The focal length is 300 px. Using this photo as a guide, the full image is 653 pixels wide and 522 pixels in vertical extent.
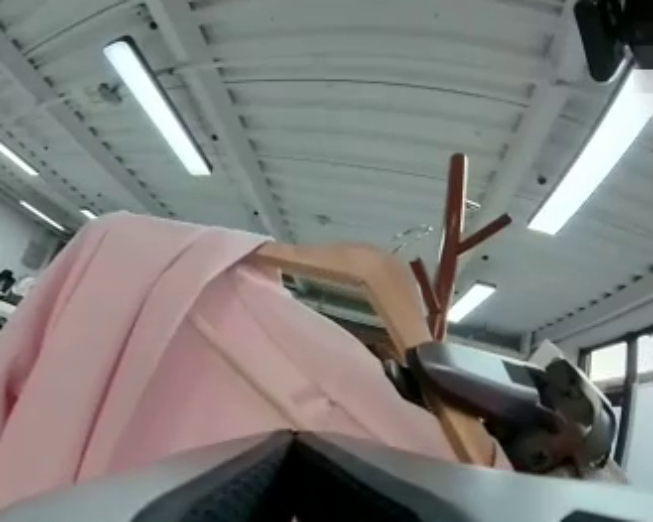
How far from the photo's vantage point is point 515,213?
7.441ft

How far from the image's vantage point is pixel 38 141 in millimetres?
2699

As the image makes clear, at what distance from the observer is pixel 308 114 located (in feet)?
6.562

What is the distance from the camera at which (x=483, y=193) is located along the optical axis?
2.198 metres

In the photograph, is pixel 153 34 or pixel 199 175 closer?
pixel 153 34

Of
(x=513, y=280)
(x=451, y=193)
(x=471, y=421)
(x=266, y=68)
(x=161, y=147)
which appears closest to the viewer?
(x=471, y=421)

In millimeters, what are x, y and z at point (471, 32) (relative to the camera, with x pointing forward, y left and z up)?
(1225, -716, 1110)

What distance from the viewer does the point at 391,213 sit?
2793 millimetres

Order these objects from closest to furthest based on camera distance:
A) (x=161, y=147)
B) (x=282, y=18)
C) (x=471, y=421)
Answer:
(x=471, y=421) < (x=282, y=18) < (x=161, y=147)

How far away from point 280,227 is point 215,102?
5.683 feet

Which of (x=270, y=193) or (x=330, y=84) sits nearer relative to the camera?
(x=330, y=84)

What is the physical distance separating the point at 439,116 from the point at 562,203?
0.883 meters

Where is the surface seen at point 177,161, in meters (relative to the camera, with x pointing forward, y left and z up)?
(2.828, 1.519, 1.061)

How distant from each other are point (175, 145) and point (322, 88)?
115.2cm

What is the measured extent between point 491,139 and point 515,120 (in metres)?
0.208

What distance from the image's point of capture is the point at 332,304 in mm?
4207

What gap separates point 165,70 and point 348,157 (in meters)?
1.419

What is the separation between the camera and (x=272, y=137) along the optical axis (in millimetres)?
2293

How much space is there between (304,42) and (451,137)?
3.511 ft

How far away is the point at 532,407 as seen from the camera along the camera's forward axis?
0.153 m

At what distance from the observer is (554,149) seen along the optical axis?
1626 millimetres

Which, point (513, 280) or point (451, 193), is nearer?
point (451, 193)

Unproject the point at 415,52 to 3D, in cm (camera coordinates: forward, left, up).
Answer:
(142.1, -48.6, 110.3)
